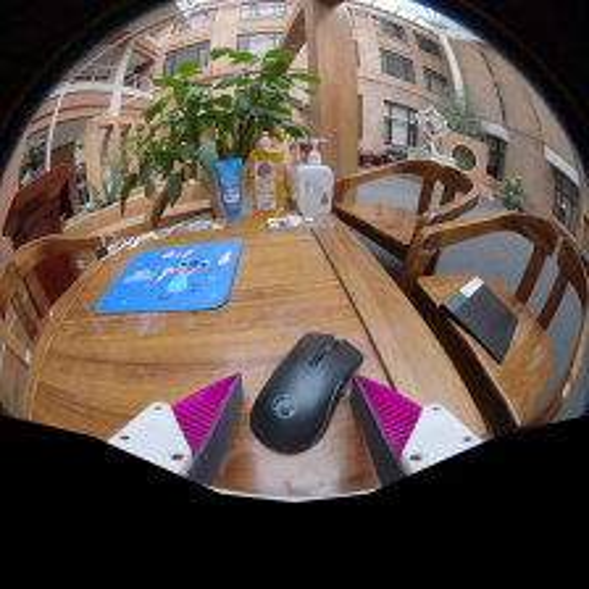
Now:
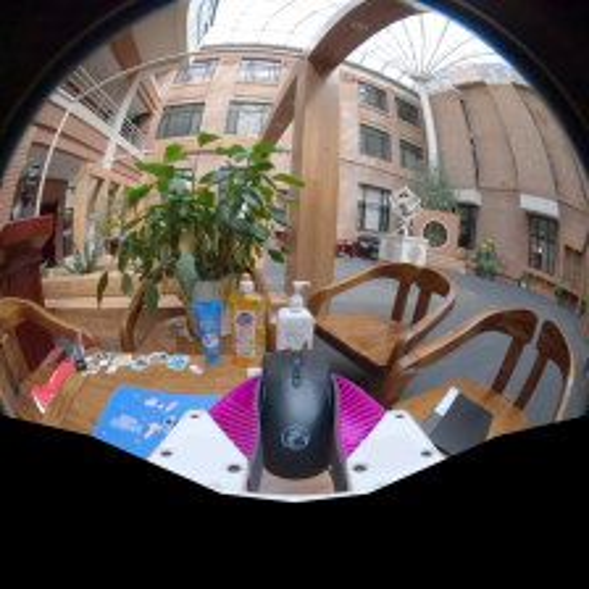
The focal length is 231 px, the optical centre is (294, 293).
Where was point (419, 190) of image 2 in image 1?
[446, 113]
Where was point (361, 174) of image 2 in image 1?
[385, 92]
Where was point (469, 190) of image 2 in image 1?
[496, 125]
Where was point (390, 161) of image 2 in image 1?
[415, 84]
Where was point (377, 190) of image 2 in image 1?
[403, 108]
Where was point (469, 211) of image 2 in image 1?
[497, 144]
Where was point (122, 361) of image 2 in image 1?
[144, 237]
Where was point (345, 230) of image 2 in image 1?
[372, 143]
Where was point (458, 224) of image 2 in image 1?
[487, 153]
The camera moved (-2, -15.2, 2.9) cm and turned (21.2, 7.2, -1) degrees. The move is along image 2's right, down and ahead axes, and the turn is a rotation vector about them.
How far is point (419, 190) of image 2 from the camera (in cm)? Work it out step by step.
Same point in image 1: (446, 113)
Lens distortion: too large to triangulate
Depth by eye ≈ 722.6 cm
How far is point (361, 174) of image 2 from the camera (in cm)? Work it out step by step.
Same point in image 1: (385, 92)
Lens distortion: too large to triangulate
Depth by eye ≈ 710.5 cm
